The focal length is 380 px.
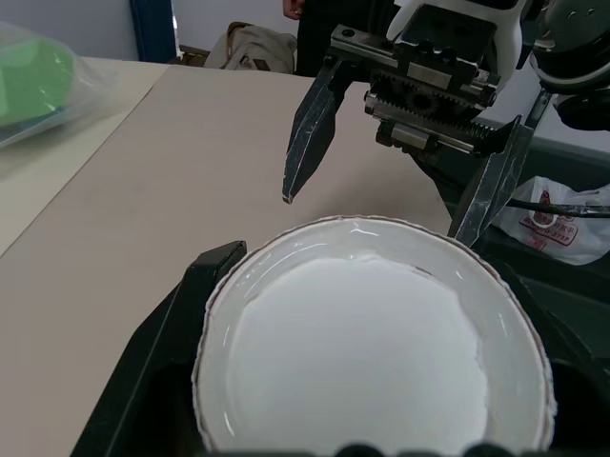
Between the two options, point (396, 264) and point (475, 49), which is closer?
point (396, 264)

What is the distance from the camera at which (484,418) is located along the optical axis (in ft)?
0.196

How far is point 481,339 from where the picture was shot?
0.064 meters

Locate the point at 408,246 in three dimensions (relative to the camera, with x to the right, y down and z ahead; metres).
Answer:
(0.020, 0.003, 0.073)

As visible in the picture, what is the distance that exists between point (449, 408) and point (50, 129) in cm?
52.2

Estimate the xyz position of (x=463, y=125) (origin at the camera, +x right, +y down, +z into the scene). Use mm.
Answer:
(71, -47, 171)

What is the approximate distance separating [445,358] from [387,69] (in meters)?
0.138

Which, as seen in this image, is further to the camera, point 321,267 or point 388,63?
point 388,63

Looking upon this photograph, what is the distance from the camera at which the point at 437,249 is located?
72 mm

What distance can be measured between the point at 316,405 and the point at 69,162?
427 mm

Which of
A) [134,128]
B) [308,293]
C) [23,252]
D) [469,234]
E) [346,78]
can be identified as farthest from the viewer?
[134,128]

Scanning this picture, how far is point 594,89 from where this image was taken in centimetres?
25.9

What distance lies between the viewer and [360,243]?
73mm

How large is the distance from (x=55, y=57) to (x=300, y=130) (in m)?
0.421

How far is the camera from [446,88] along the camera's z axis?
0.159m

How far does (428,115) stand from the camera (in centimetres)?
17.6

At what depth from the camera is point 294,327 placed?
67 millimetres

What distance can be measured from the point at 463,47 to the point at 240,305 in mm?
145

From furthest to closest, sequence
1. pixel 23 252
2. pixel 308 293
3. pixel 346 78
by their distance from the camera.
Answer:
pixel 23 252 > pixel 346 78 > pixel 308 293

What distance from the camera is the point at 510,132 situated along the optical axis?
0.153 meters

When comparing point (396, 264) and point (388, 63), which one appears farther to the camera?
point (388, 63)

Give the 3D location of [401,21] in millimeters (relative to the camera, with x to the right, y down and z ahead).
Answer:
(46, -99, 181)
